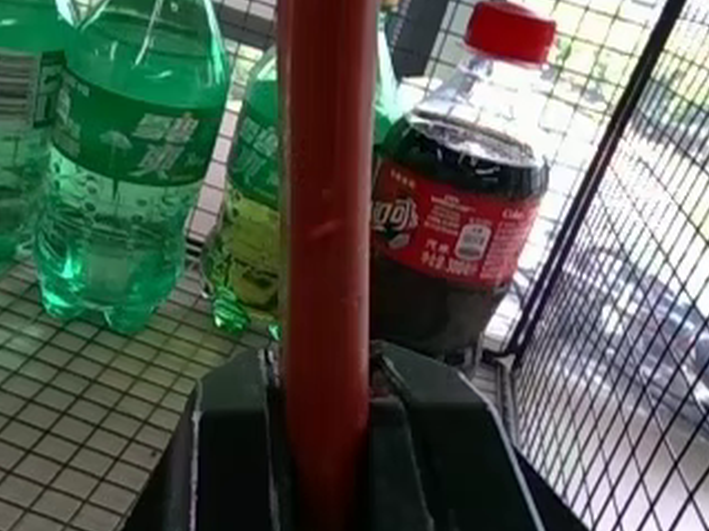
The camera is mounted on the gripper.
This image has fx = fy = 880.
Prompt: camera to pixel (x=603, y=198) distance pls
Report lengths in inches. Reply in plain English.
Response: Pixel (x=603, y=198) sits about 15.2 inches away.

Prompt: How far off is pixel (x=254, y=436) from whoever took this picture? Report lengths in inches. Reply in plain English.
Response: It's 2.9 inches away.

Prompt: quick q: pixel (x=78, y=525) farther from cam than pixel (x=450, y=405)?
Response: yes

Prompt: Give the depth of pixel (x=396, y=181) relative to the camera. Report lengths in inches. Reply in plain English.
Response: Approximately 12.4 inches.

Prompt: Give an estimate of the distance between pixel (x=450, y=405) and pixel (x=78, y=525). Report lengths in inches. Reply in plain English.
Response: The distance is about 7.6 inches.

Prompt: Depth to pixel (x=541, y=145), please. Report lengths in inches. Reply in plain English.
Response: Looks like 12.6 inches.

